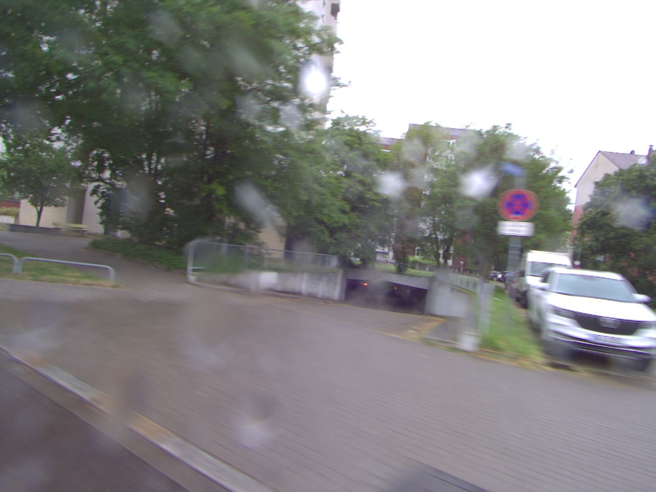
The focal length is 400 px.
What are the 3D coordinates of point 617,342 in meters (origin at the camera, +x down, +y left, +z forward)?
(1.59, -4.95, 6.61)

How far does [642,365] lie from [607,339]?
1.13 metres

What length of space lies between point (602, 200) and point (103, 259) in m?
38.5

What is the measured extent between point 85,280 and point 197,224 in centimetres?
455

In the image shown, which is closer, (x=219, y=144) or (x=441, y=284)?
(x=219, y=144)

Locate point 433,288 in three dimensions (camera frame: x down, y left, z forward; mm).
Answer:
(3125, -8160, 30791)

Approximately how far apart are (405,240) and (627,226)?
1804cm

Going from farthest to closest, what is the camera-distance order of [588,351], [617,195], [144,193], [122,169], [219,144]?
[617,195] → [122,169] → [144,193] → [219,144] → [588,351]

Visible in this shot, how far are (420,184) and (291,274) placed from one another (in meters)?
18.2

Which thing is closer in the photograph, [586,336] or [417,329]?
[586,336]

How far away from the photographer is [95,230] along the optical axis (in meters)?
30.1

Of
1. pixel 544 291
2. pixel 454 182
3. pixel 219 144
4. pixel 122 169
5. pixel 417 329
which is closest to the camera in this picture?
pixel 544 291

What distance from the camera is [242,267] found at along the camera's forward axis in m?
14.6

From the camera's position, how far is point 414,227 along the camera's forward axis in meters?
32.5

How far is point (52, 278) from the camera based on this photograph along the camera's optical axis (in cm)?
979

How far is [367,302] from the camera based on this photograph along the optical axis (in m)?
37.8

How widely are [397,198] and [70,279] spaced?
26.7m

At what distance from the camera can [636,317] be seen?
6730mm

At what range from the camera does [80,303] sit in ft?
25.1

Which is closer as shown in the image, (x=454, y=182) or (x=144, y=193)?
(x=144, y=193)

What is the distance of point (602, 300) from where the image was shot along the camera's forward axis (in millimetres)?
7506

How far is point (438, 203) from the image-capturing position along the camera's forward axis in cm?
2620

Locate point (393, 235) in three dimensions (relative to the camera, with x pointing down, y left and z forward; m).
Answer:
(-0.85, -5.47, 33.30)
